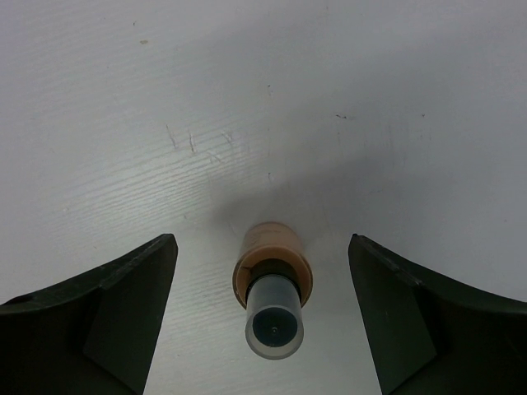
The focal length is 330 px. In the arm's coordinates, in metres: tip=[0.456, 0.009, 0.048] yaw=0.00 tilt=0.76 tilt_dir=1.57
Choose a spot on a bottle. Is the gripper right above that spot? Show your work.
Bottle: at (273, 283)
Where the gripper would land: (260, 241)
Offset right in the image ~ 0.006 m
Offset up in the image ~ -0.009 m
Image right, in the arm's axes = (cos(yaw), sin(yaw)) = (cos(0.00), sin(0.00)) = (1.000, 0.000)
Image up, in the arm's axes = (-sin(yaw), cos(yaw)) = (0.000, 1.000)
Move = offset right * image right + offset up * image up = 0.006 * (1.000, 0.000) + (-0.009) * (0.000, 1.000) = (0.006, -0.009) m
Goal = tip + move = (0.456, 0.009) + (0.006, -0.009) = (0.462, 0.000) m
Length of the move = sqrt(0.006**2 + (-0.009)**2) = 0.011 m
Lined up (within 0.02 m)? 0.011 < 0.02, so yes
